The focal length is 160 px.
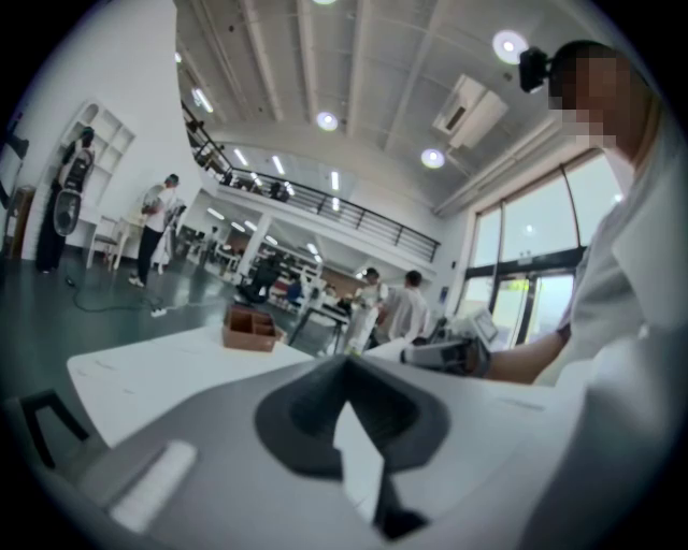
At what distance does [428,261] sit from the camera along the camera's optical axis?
460.5 centimetres

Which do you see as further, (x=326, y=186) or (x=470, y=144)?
(x=326, y=186)

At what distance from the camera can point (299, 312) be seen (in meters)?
4.469

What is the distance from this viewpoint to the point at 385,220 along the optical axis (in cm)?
464.9

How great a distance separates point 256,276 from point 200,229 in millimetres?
5883

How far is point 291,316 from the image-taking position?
12.853 ft

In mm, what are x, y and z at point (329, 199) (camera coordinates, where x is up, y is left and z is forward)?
(3513, 726, 6970)

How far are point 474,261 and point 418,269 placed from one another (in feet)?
4.889

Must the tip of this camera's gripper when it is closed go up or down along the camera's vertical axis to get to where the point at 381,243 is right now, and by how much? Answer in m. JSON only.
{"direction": "up", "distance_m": 0.945}

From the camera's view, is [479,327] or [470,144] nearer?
[479,327]

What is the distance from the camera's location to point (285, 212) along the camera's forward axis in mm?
4269

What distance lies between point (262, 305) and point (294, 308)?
98.0cm

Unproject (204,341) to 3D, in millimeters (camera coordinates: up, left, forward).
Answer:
(-223, 481, 431)

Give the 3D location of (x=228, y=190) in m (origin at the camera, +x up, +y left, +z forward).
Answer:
(2.753, 3.756, 4.197)

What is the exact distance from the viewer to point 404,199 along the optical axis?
476.8 cm

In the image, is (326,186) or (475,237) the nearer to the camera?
(475,237)

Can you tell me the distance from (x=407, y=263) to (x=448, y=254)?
3.833 ft

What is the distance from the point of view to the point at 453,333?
0.800 feet

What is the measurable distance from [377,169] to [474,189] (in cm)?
296.2

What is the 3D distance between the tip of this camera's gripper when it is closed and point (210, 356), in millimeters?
539

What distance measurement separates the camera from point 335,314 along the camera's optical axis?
2.329 m

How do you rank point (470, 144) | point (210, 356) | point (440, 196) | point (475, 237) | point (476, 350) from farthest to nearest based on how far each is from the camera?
point (440, 196)
point (475, 237)
point (470, 144)
point (210, 356)
point (476, 350)

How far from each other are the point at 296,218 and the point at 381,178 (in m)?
2.954

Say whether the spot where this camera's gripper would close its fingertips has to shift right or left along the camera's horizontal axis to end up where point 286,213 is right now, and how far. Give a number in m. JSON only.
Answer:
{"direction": "left", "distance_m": 1.673}

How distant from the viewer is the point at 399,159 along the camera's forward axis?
4607mm

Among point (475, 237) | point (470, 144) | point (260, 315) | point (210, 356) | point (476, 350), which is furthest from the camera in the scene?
point (475, 237)

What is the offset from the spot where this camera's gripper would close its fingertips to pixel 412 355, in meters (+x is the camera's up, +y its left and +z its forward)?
(-0.058, -0.086, 0.096)
